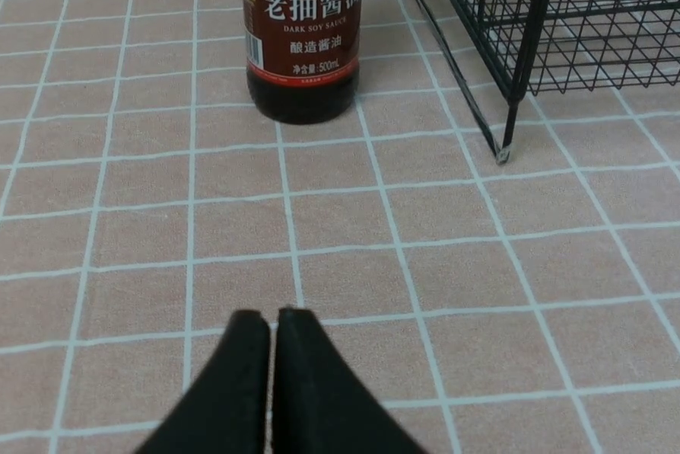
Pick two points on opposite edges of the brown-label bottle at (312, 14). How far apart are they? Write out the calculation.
Real size ≈ 6.3 cm
Endpoints: (243, 14), (360, 14)
Apparent size = 360 - 243 = 117 px
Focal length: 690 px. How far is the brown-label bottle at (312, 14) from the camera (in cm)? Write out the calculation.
Distance = focal length · real size / apparent size = 690 · 6.3 / 117 = 37.2 cm
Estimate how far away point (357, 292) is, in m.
0.312
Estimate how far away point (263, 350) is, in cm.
9.8
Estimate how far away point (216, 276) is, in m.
0.322
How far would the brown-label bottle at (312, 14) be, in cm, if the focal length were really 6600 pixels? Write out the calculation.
Distance = focal length · real size / apparent size = 6600 · 6.3 / 117 = 355.4 cm
